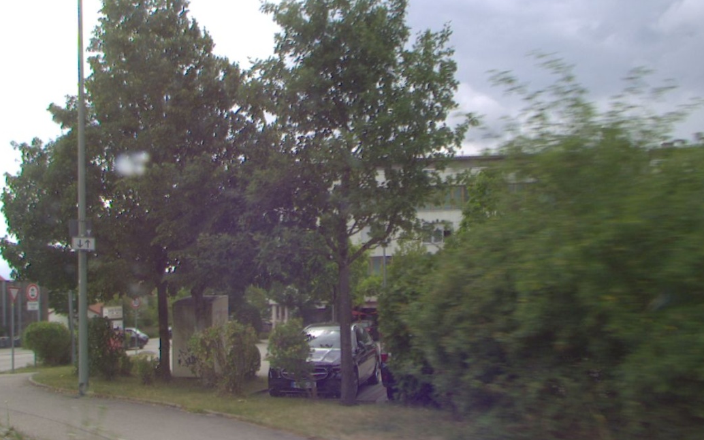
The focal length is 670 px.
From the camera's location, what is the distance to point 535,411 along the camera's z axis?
559 centimetres

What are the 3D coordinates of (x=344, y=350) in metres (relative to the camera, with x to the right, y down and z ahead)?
(-0.14, 2.24, 11.83)

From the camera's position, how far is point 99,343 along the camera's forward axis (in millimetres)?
14271

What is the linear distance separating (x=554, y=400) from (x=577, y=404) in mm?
289

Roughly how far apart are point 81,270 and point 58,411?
242 inches

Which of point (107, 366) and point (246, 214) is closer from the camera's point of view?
point (246, 214)

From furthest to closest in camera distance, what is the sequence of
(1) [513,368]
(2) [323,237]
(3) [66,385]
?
1. (3) [66,385]
2. (2) [323,237]
3. (1) [513,368]

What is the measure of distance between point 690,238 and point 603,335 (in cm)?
122

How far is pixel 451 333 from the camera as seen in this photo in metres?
5.98

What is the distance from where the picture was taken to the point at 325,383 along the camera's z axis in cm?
1302

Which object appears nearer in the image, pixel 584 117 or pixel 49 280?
pixel 584 117

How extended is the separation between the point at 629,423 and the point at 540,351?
821 mm

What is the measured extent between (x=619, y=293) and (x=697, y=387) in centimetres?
79

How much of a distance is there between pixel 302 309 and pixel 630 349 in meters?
44.9

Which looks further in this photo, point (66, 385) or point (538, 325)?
point (66, 385)

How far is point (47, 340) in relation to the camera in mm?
23418

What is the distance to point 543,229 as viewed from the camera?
5323 millimetres

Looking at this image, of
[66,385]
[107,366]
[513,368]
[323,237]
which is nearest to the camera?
[513,368]

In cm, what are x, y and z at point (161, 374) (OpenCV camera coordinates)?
(-480, 370, 1613)

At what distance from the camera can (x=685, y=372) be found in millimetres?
4212

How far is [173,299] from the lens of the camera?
17.7 meters

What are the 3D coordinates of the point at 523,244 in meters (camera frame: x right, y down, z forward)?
(1.28, 0.19, 5.18)

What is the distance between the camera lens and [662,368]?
4220 millimetres
